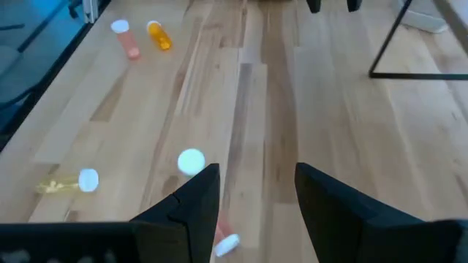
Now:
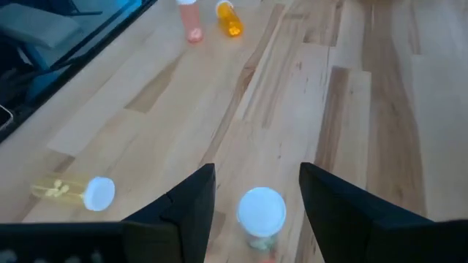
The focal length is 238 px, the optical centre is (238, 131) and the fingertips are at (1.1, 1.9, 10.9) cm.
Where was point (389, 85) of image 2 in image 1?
[279, 72]
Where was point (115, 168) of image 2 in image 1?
[94, 163]
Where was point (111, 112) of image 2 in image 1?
[79, 126]
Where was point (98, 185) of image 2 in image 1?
[86, 175]
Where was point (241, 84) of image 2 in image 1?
[176, 87]
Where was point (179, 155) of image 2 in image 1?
[139, 147]
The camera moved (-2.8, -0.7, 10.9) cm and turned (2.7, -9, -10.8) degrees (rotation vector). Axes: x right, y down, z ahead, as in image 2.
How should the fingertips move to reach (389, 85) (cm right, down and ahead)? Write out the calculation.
In image 1: (279, 72)
Lens distortion: small
Corrected for the turn = (279, 72) rotated by (-2.7, 9, 10.8) degrees = (328, 94)
Shift in x = 328 - 389 = -61 px
Pixels from centre = 328 - 238 = 90 px
Depth = (focal length * move right - pixels from centre * move ahead) / shift = (238 * (-2.8) - 90 * 10.9) / (-61) = (-666.4 - 981) / (-61) = -1647.4 / (-61) = 27.0 cm
Right of the camera: about 17.3 cm
Down from the camera: about -5.4 cm
Offset = (right, down, depth) - fingertips = (17.3, -5.4, 27.0) - (1.1, 1.9, 10.9) = (16.2, -7.3, 16.1) cm
Is that point where the fingertips would close? no
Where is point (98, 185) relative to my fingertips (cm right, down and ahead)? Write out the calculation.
In image 1: (86, 175)
Lens distortion: small
Corrected for the turn = (86, 175) rotated by (-2.7, 9, 10.8) degrees = (127, 159)
Shift in x = 127 - 98 = 29 px
Pixels from centre = 127 - 238 = -111 px
Depth = (focal length * move right - pixels from centre * move ahead) / shift = (238 * (-2.8) - (-111) * 10.9) / 29 = (-666.4 - (-1209.9)) / 29 = 543.5 / 29 = 18.7 cm
Right of the camera = (x - centre x) * depth / focal length = (98 - 238) * 18.7 / 238 = -11.0 cm
Down from the camera = (y - centre y) * depth / focal length = (185 - 131) * 18.7 / 238 = 4.2 cm
Offset = (right, down, depth) - fingertips = (-11.0, 4.2, 18.7) - (1.1, 1.9, 10.9) = (-12.1, 2.3, 7.8) cm
Is that point where the fingertips would close? no
